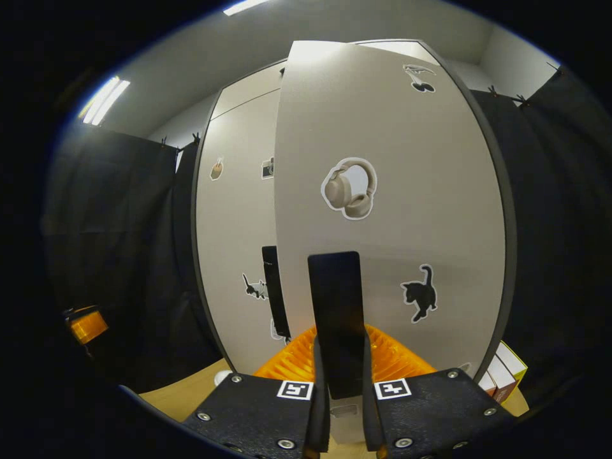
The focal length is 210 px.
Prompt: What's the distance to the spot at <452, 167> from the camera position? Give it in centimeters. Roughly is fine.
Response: 18

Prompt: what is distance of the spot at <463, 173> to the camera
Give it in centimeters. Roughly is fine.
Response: 17

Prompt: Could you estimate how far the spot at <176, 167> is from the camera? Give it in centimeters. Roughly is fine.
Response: 113

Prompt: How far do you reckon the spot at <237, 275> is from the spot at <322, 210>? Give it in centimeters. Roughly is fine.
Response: 21

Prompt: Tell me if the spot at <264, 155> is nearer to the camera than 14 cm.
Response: nope

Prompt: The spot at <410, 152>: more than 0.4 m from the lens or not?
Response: nope

